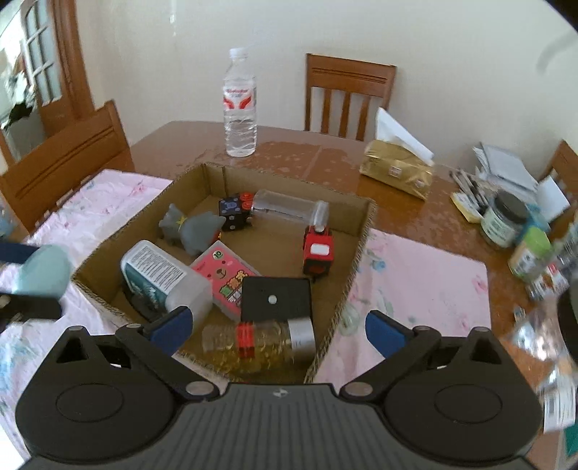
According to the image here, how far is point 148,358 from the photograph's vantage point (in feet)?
0.216

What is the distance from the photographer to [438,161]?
1.096 meters

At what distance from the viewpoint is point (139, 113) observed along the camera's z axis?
4.750 ft

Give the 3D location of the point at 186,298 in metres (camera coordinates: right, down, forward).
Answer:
(-0.077, 0.041, 0.206)

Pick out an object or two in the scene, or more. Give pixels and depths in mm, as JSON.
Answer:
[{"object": "wooden table", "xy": [289, 152], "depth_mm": 534}, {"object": "pink cloth", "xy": [415, 289], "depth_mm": 300}]

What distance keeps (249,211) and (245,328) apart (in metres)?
0.173

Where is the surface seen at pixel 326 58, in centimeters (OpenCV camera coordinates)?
(19.0, -80.5, 92.1)

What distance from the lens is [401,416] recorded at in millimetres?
44

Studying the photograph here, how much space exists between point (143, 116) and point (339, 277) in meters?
1.763

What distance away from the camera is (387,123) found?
1.300 ft

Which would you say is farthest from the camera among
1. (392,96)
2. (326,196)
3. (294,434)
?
(392,96)

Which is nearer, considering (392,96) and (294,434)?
(294,434)

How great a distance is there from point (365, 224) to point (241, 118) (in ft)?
1.031

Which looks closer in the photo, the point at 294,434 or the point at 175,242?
the point at 294,434

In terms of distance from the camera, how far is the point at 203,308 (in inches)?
8.80

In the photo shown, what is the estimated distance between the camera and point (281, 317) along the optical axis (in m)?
0.241

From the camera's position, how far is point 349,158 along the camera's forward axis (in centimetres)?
52.1

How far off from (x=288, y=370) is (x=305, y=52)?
4.027 feet
